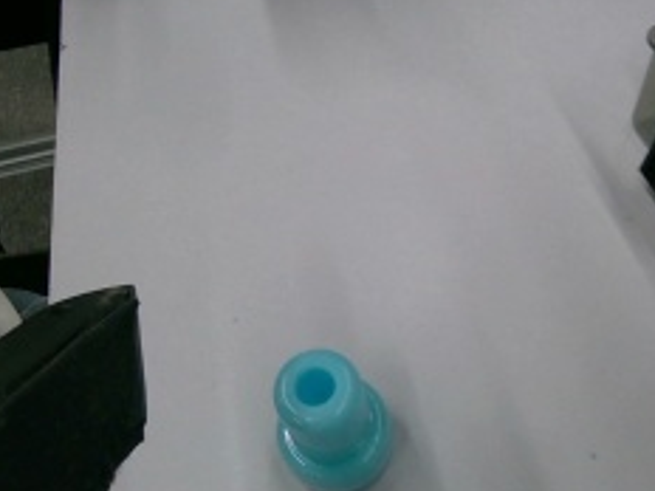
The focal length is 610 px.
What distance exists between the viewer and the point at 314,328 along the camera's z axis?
0.169 m

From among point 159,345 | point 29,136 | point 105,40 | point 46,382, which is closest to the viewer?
point 46,382

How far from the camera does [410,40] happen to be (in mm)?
232

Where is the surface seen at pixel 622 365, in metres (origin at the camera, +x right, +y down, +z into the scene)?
(0.076, 0.031, 0.151)

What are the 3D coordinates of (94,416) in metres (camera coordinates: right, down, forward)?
(-0.028, 0.021, 0.077)

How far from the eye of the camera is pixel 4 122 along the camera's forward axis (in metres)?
1.085

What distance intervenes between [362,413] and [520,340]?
5.7 cm

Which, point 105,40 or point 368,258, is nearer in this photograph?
point 368,258

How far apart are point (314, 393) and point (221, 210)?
89 millimetres

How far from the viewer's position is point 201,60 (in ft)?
0.790

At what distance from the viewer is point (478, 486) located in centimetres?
14.0

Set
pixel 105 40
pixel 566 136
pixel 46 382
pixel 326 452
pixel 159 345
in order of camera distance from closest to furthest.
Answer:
pixel 46 382
pixel 326 452
pixel 159 345
pixel 566 136
pixel 105 40

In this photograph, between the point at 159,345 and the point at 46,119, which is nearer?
the point at 159,345

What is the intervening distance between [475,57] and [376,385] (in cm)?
13.1

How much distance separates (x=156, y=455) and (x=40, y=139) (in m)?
0.996

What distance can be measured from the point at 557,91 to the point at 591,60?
21mm

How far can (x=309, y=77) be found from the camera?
0.228 metres

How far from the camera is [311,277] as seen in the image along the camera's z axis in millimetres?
179

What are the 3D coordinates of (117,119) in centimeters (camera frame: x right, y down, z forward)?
(-7.5, -4.5, 22.8)

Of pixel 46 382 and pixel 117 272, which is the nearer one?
pixel 46 382

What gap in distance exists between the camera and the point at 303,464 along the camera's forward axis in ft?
0.441

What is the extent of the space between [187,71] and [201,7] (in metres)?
0.040

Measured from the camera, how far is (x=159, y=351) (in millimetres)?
172
